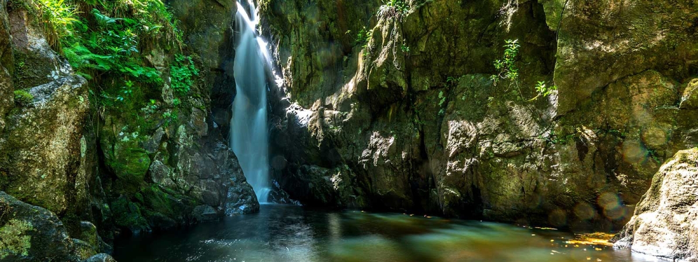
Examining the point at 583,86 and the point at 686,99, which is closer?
the point at 686,99

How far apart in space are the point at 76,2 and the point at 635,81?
12.6 m

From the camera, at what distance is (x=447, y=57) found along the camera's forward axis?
10.4 m

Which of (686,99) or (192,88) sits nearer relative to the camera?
(686,99)

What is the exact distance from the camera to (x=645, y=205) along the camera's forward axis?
558 centimetres

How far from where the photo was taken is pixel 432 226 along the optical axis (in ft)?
28.0

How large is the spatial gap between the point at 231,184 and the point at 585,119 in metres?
10.4

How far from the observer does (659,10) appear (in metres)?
6.75

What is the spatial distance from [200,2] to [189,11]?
2.56ft

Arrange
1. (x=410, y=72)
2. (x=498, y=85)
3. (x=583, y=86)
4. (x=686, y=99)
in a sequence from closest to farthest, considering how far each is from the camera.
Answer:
(x=686, y=99)
(x=583, y=86)
(x=498, y=85)
(x=410, y=72)

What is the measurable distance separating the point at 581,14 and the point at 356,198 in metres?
8.95

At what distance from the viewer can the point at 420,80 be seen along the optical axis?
10984mm

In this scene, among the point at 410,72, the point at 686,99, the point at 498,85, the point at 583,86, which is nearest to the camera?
the point at 686,99

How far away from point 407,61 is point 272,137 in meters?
8.34

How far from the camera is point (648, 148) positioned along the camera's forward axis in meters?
6.82

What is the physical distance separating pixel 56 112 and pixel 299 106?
1130 centimetres

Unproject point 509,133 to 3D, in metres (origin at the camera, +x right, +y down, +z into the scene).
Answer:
(4.22, 0.07, 8.63)

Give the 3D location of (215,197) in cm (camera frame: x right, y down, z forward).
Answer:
(-410, 205, 1012)

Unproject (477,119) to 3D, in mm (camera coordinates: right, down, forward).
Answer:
(3635, -320, 9289)

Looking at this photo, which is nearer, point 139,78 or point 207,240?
point 207,240

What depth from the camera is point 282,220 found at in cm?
1022

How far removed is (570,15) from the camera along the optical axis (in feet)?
24.6

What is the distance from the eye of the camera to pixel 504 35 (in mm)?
9195
